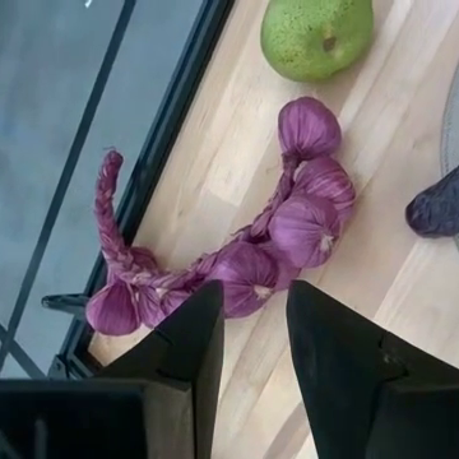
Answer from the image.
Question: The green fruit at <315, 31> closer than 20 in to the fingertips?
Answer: yes

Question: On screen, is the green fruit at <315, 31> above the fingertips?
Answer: yes

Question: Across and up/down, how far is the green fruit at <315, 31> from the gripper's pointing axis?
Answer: right 2.3 in; up 3.5 in

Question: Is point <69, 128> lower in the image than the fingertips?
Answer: no

